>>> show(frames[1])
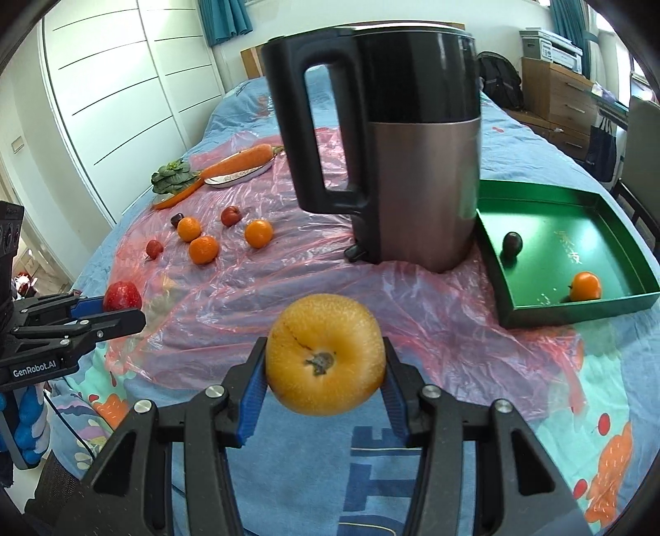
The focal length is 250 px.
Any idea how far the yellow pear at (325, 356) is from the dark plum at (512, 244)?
The distance is about 25.2 cm.
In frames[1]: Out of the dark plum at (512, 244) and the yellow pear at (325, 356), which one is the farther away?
The dark plum is further away.
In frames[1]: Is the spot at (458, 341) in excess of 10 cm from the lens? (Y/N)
Y
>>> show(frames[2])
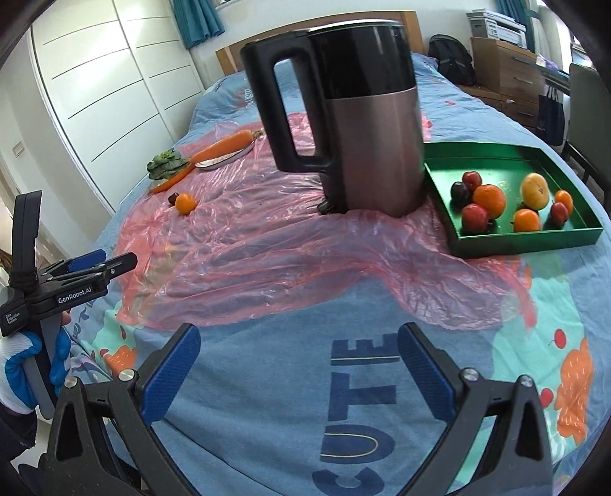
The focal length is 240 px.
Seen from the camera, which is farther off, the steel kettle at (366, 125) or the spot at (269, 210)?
The spot at (269, 210) is more distant.
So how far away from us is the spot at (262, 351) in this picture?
Maybe 20.7 cm.
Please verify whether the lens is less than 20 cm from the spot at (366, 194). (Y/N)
N
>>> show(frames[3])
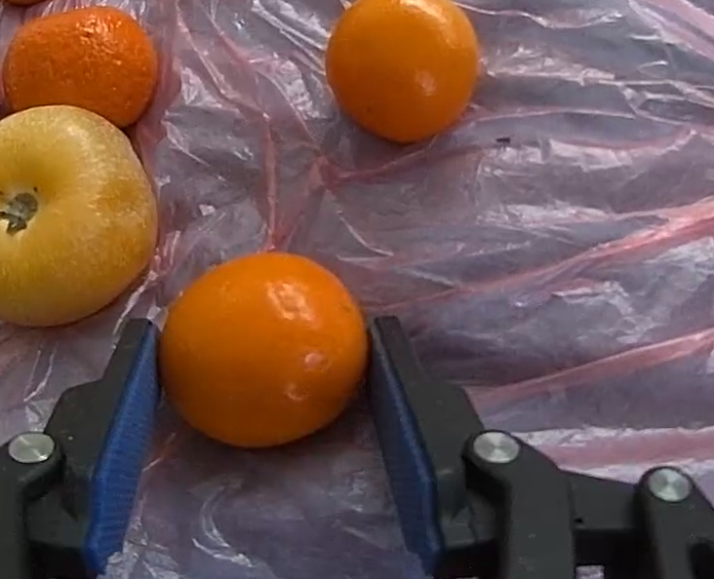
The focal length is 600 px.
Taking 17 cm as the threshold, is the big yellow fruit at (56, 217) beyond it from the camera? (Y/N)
N
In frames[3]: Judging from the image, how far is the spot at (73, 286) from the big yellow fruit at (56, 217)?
I get 1.5 cm.
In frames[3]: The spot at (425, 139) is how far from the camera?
Approximately 14.2 cm.
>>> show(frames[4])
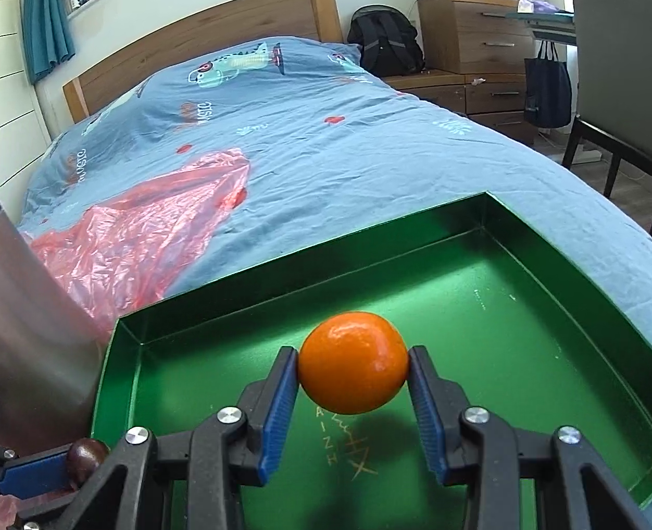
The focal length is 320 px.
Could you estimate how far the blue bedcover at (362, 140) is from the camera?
Roughly 44.0 cm from the viewpoint.
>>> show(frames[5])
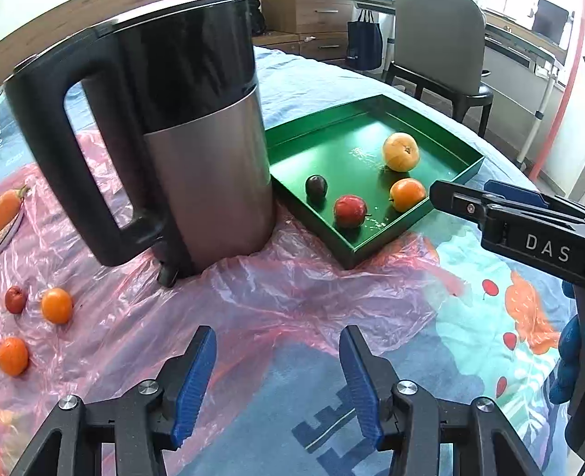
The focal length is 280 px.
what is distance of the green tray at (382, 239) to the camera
Maybe 26.6 cm.
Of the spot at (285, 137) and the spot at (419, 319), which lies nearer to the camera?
The spot at (419, 319) is closest.
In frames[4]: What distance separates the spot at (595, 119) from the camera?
The depth is 59.3 cm.
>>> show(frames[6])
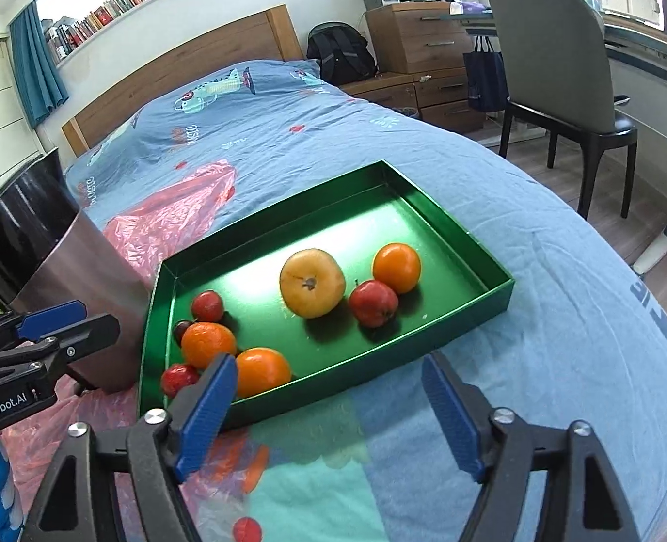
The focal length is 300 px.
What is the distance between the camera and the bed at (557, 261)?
That's 19.5 cm.
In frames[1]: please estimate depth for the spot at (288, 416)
I'd estimate 17.9 cm.
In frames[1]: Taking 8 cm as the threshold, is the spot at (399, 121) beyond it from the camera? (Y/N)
Y
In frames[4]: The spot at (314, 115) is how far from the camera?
Its depth is about 62.6 cm.
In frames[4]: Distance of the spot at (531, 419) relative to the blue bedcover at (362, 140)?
Approximately 41.3 cm.
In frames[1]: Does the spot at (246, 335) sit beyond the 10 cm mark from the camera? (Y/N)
Y
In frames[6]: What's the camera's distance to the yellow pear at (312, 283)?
About 21.5 cm.
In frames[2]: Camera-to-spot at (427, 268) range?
I'd say 20.4 cm.
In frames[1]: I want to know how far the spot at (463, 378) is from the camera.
Approximately 16.1 cm.
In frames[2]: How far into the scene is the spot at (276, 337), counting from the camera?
It's about 21.3 cm away.
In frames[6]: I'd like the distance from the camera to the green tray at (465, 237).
That's 22.1 cm.
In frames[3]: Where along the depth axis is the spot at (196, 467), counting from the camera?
Somewhere near 11.2 cm.
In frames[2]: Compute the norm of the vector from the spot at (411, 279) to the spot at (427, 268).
Looks like 2.1 cm.
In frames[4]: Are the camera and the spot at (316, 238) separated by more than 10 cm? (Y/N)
Y
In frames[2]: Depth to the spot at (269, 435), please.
It's about 15.5 cm away.
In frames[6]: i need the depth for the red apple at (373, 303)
It's roughly 20.4 cm from the lens.
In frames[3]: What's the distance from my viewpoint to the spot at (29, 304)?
The spot at (29, 304) sits about 11.7 cm away.
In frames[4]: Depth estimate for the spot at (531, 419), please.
Its depth is about 12.0 cm.
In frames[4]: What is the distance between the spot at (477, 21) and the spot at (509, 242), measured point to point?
Looks like 148.8 cm.
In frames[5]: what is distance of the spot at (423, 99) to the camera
170.5 cm.
